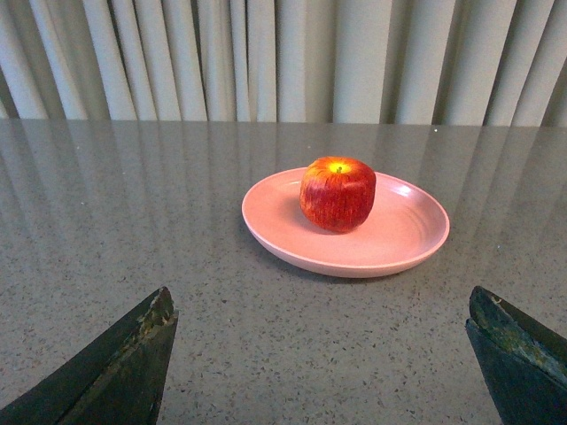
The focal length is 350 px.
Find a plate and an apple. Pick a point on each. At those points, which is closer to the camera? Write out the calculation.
Plate: pixel (403, 235), depth ≈ 34.1 cm
Apple: pixel (337, 193), depth ≈ 30.7 cm
Comparison: 30.7 < 34.1
Answer: apple
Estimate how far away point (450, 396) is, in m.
0.20
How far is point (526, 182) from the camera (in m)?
0.48
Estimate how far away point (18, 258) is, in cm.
31.0
